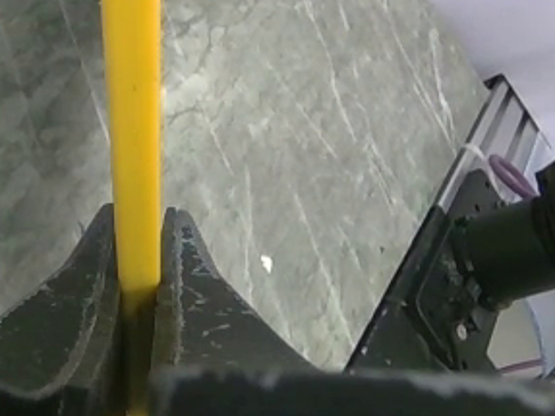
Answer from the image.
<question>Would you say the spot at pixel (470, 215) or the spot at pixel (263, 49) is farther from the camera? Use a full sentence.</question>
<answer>Of the spot at pixel (470, 215) and the spot at pixel (263, 49), the camera is farther from the spot at pixel (470, 215).</answer>
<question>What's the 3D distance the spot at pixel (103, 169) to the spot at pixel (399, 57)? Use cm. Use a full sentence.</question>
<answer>The vector from the spot at pixel (103, 169) to the spot at pixel (399, 57) has a length of 35.6 centimeters.</answer>
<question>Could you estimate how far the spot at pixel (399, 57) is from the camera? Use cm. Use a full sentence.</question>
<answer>The estimated depth of the spot at pixel (399, 57) from the camera is 62.8 centimeters.</answer>
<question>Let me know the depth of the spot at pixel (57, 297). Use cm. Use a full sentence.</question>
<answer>The estimated depth of the spot at pixel (57, 297) from the camera is 9.4 centimeters.</answer>
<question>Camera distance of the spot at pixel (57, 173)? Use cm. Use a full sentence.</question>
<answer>The distance from the camera to the spot at pixel (57, 173) is 31.8 centimeters.</answer>
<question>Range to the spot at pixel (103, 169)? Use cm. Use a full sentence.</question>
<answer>The scene depth at the spot at pixel (103, 169) is 33.9 centimeters.</answer>
